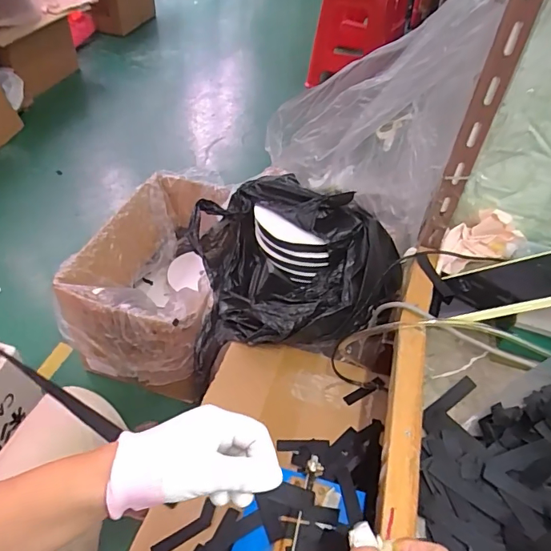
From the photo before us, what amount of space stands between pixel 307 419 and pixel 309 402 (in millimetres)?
27

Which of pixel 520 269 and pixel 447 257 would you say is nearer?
pixel 447 257

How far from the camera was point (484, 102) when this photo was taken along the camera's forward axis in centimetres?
48.5

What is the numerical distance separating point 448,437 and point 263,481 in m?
0.21

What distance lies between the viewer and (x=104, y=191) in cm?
185.1

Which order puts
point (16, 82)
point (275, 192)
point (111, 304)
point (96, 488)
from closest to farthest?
1. point (96, 488)
2. point (275, 192)
3. point (111, 304)
4. point (16, 82)

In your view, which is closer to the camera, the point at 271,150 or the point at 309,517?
the point at 309,517

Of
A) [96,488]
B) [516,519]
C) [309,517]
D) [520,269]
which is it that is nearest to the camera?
[96,488]

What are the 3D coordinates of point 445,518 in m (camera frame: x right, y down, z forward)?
(0.146, 0.208, 0.400)

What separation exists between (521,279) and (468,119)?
0.30 metres

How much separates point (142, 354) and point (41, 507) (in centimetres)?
76.3

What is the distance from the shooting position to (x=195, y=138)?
2178 millimetres

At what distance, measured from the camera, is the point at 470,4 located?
487 millimetres

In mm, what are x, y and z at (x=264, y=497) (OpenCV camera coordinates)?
(-11, 223, 470)

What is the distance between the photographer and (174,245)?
1391mm

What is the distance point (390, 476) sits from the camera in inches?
16.04

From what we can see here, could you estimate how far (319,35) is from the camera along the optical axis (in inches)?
102.30

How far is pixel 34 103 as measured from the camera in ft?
7.66

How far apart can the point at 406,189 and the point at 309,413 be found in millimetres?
361

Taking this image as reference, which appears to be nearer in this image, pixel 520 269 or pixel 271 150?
pixel 520 269

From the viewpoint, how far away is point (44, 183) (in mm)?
1839

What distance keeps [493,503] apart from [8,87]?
2.44 metres

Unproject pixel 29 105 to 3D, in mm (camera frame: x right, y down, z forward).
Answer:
(-1221, -844, 2318)
